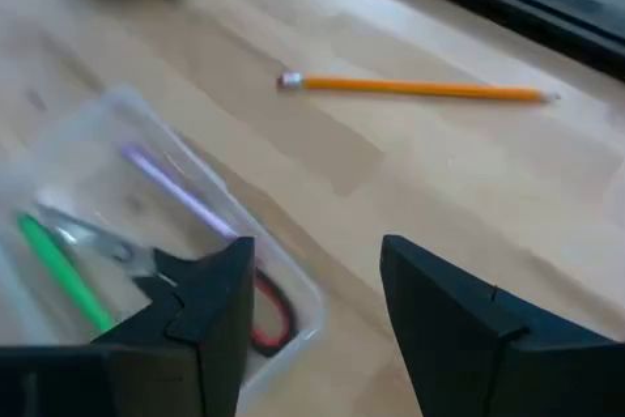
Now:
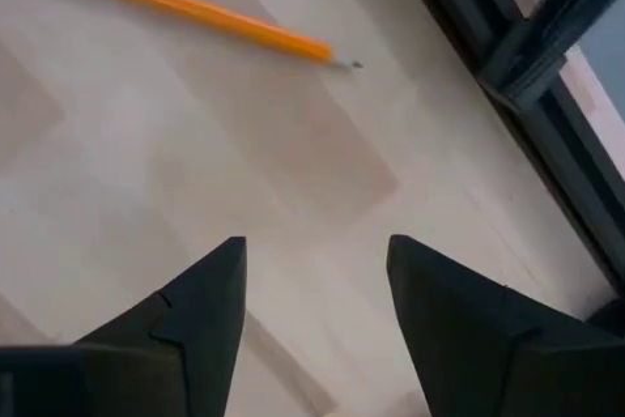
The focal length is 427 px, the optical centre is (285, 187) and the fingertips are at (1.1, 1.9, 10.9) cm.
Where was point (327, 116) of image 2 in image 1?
[552, 128]
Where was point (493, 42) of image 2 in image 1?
out of view
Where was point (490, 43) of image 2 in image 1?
out of view
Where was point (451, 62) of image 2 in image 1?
[620, 85]
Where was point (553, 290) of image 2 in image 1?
out of view
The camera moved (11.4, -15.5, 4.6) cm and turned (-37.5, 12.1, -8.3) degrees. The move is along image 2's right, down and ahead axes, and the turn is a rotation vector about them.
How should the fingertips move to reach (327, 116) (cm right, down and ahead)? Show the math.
In image 1: (552, 128)
Lens distortion: small
Without the rotation = (552, 128) rotated by (37.5, -12.1, 8.3) degrees = (531, -160)
Parallax in y = -160 - 116 = -276 px
Pixels from centre = -160 - 187 = -347 px
Depth = (focal length × move down - pixels from centre × move ahead) / parallax = (427 × (-15.5) - (-347) × 4.6) / (-276) = (-6618.5 - (-1596.2)) / (-276) = -5022.3 / (-276) = 18.2 cm
Right of the camera = (x - centre x) × depth / focal length = (327 - 285) × 18.2 / 427 = 1.8 cm
Down from the camera = (y - centre y) × depth / focal length = (116 - 187) × 18.2 / 427 = -3.0 cm
From the fingertips = (right, down, depth) - fingertips = (1.8, -3.0, 18.2) - (1.1, 1.9, 10.9) = (0.7, -4.9, 7.3) cm
If I closed now, would that point be between the fingertips? no
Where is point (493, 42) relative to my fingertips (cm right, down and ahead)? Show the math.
In image 1: out of view, so can't triangulate
Depth ≈ 16.4 cm
Right of the camera = (x - centre x) × depth / focal length = (493 - 285) × 16.4 / 427 = 8.0 cm
Down from the camera = (y - centre y) × depth / focal length = (42 - 187) × 16.4 / 427 = -5.6 cm
From the fingertips = (right, down, depth) - fingertips = (8.0, -5.6, 16.4) - (1.1, 1.9, 10.9) = (6.9, -7.5, 5.5) cm
If I closed now, would that point be between the fingertips? no
